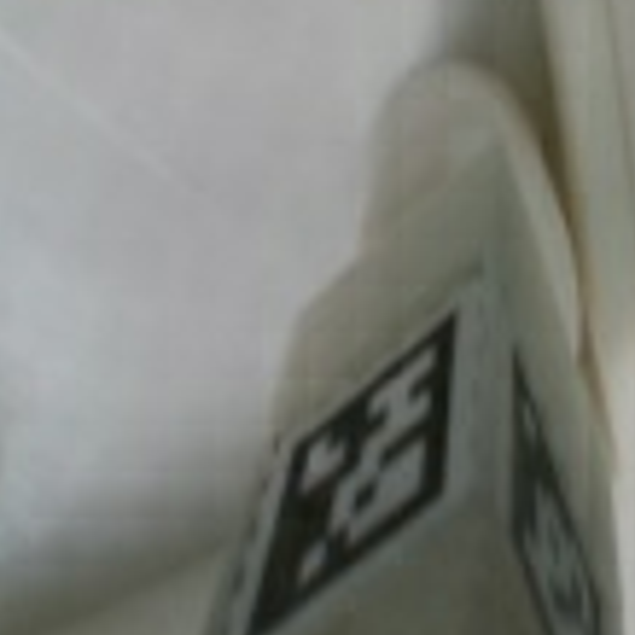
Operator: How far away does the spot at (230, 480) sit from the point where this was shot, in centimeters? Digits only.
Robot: 16
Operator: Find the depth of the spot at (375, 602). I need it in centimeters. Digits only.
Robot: 7
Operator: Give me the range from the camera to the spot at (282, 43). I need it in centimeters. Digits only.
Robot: 15
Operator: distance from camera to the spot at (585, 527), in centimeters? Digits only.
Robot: 10
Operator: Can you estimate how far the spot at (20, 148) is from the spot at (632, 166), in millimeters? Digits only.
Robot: 95
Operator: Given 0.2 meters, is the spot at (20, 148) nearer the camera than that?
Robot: Yes
